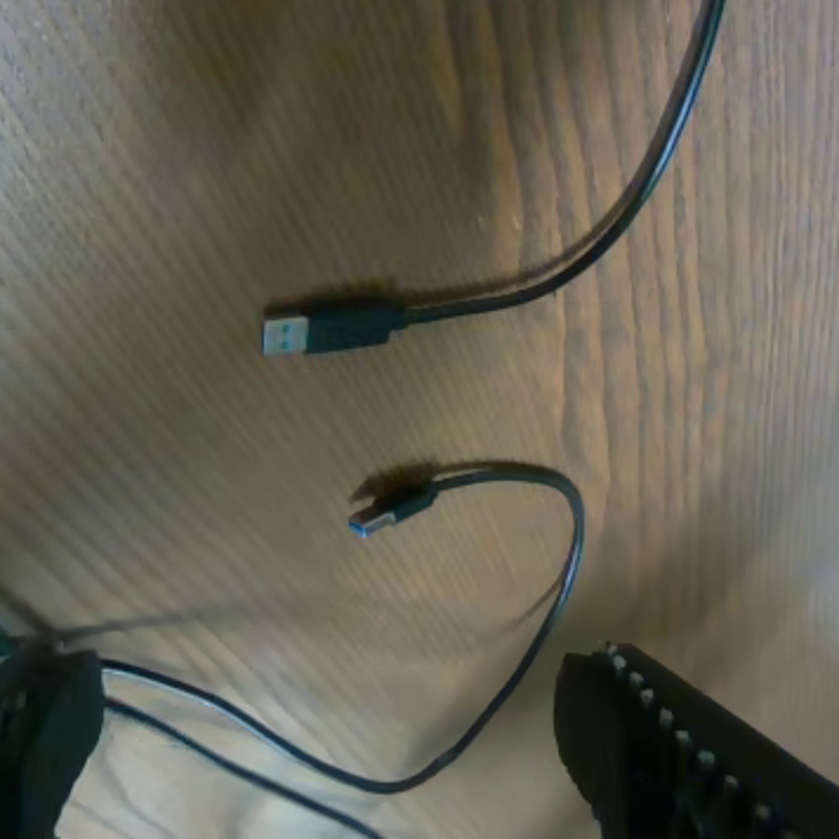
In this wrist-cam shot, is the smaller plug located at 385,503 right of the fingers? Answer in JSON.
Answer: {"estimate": true}
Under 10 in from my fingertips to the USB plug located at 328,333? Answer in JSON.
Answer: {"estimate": true}
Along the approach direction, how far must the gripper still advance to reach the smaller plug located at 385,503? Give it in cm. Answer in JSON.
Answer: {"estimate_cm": 17.5}
